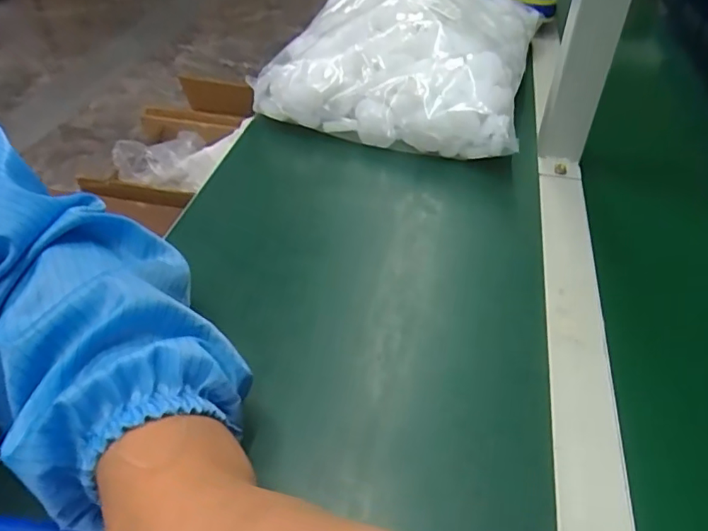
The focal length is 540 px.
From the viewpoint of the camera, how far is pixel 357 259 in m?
0.424

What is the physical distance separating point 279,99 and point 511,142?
0.733 ft

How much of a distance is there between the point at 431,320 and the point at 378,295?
4.4 cm

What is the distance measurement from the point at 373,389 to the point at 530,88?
0.394m

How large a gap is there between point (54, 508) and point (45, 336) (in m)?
0.074

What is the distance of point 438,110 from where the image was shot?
49.1 cm

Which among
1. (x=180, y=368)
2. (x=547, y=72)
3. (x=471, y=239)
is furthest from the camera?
(x=547, y=72)

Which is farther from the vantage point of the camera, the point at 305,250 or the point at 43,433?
the point at 305,250

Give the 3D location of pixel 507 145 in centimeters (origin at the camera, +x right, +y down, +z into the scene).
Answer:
(13.9, -10.9, 47.3)

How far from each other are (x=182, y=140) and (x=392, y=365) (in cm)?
72.0

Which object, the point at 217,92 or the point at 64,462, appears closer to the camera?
the point at 64,462

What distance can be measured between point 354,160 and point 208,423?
1.092ft

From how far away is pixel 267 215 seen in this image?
18.37 inches

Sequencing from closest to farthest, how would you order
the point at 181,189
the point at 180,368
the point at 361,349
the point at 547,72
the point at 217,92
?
the point at 180,368 → the point at 361,349 → the point at 547,72 → the point at 181,189 → the point at 217,92

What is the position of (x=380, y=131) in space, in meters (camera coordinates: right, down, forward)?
(0.026, -0.127, 0.504)

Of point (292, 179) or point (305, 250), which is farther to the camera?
point (292, 179)

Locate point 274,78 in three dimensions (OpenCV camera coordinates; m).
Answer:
(-0.077, -0.183, 0.525)

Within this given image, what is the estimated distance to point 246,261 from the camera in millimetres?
409

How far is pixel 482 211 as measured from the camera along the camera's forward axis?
0.454 metres

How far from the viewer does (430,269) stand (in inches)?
16.22

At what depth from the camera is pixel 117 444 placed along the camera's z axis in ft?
0.712

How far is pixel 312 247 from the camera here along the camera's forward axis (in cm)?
43.7

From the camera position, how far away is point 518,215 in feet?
1.452
